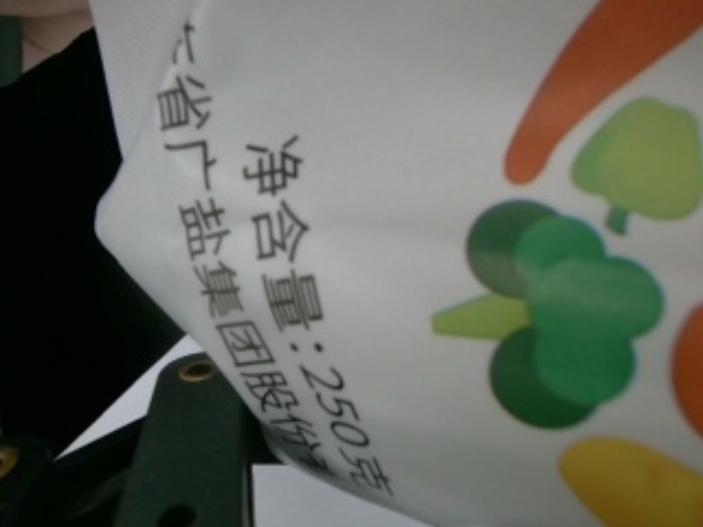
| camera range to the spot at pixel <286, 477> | 23.7 cm |
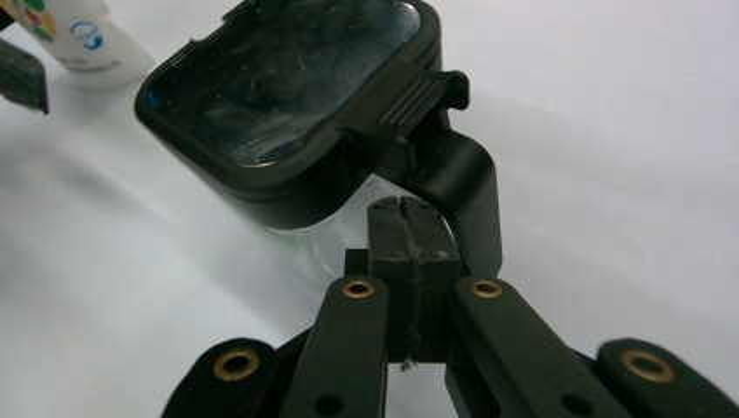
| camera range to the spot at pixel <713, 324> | 12.5 cm |
